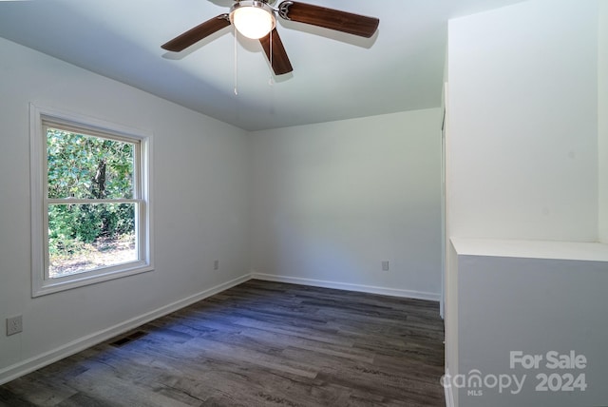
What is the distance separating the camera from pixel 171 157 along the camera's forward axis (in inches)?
125

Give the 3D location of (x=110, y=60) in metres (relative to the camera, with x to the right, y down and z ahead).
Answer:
(-1.63, -1.20, 2.21)

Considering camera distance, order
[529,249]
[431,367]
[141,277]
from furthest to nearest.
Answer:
[141,277] → [431,367] → [529,249]

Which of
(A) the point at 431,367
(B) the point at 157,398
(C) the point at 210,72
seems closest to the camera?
(B) the point at 157,398

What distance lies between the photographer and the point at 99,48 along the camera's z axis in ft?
6.70

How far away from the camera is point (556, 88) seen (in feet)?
4.95

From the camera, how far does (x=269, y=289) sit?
155 inches

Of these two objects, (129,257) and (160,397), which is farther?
(129,257)

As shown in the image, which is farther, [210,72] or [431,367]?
[210,72]

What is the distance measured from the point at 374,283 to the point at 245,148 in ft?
9.81

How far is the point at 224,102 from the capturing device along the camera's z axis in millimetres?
3145

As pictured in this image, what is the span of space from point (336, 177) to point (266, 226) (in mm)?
1479

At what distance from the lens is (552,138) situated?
152cm

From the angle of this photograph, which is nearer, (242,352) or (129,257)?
(242,352)

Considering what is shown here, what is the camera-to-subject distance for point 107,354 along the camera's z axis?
225cm

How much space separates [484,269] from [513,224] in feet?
1.96

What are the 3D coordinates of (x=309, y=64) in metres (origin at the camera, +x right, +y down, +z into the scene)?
(0.05, -1.20, 2.26)

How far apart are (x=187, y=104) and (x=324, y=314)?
3024 mm

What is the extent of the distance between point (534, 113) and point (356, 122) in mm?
2455

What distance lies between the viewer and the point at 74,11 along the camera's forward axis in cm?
165

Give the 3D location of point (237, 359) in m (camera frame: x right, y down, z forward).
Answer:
(-0.56, 1.30, 2.18)

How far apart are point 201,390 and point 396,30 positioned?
284 cm

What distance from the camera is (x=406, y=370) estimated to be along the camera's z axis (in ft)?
6.63
